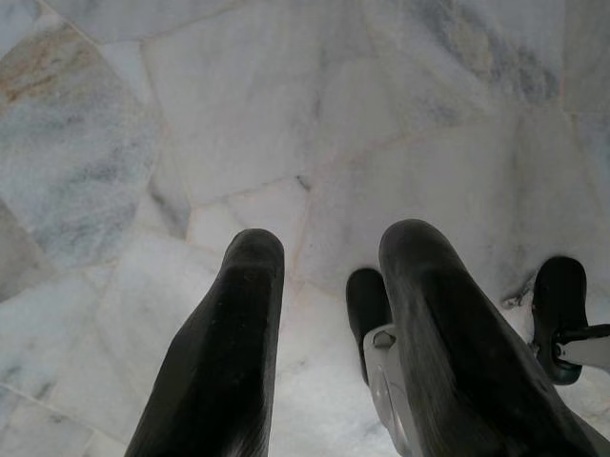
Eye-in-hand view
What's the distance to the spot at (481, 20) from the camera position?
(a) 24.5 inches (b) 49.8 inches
(a)
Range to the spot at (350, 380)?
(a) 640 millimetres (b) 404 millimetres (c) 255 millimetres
(a)
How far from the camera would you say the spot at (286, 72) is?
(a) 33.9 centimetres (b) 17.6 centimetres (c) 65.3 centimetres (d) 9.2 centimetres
(c)
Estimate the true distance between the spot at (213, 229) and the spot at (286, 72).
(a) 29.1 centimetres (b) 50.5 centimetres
(a)
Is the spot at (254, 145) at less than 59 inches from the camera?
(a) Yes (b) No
(a)
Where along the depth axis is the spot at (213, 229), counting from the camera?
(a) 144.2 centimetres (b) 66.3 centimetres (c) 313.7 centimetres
(b)
